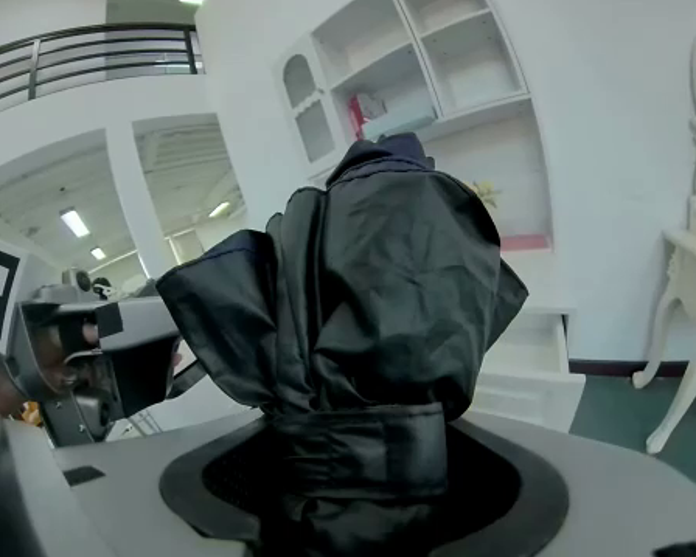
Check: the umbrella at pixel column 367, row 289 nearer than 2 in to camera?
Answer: No
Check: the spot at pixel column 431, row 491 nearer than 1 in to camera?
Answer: No
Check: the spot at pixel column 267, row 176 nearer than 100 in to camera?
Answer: Yes
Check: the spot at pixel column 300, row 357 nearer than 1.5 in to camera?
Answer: No
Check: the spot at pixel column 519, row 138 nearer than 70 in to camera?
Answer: Yes
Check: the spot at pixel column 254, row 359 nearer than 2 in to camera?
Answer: No
